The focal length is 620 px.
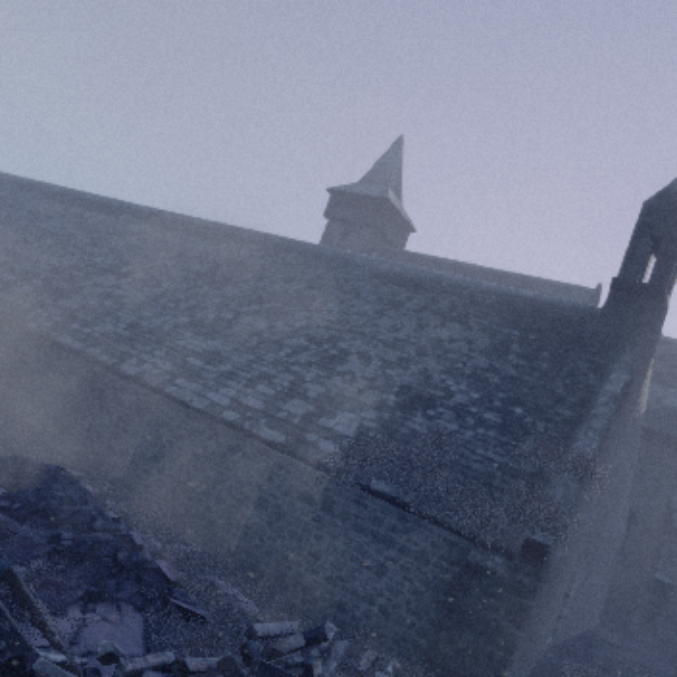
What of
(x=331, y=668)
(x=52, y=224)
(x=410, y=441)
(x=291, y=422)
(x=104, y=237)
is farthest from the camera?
(x=52, y=224)

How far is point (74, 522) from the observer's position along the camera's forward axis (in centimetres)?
1081

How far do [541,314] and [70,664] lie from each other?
14.0m

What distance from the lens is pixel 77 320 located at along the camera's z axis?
749 inches

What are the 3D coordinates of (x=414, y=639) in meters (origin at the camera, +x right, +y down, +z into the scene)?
(1.40, 5.49, 10.94)

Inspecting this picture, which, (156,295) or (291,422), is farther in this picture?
(156,295)

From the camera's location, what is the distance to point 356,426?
1360 centimetres

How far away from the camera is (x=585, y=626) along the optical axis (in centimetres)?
1910

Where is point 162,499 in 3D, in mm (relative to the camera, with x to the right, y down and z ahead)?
(-4191, 3888, 14732)

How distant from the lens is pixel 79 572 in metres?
9.36

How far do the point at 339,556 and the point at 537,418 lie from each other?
5195 millimetres

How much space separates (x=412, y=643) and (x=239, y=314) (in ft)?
35.0

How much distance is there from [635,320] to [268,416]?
9.67 meters

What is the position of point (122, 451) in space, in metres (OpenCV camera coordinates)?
(-5.51, 2.92, 15.81)

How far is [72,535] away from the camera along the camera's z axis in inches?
405

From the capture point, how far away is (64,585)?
8677 mm

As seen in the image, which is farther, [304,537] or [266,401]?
[266,401]

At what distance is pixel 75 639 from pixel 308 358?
9278 mm

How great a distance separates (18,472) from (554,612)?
12478 mm

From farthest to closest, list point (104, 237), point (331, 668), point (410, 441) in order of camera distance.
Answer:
point (104, 237)
point (410, 441)
point (331, 668)

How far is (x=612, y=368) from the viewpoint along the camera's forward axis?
14.5 metres

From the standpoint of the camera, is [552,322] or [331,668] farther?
[552,322]

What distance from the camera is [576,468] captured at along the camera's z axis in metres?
11.4
